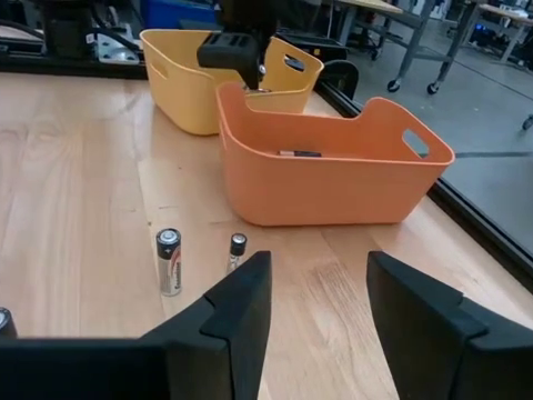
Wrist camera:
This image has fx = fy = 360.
lateral correction for the orange bin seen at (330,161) - Right.
the orange bin approach-axis distance ahead of gripper - 16.1cm.
